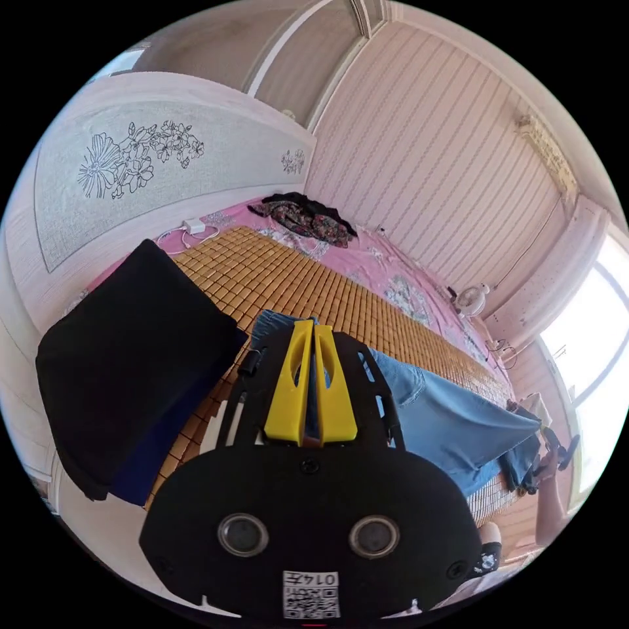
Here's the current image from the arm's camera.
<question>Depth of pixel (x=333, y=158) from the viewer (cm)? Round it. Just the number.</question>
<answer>127</answer>
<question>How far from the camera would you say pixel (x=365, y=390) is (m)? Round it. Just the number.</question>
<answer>0.08</answer>
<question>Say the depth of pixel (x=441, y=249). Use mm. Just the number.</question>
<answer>1572</answer>
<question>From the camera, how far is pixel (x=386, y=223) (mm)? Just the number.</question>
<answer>1576</answer>
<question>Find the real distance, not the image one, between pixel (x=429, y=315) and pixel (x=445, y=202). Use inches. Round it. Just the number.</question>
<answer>51</answer>
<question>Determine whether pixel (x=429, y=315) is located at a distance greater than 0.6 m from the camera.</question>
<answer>yes</answer>
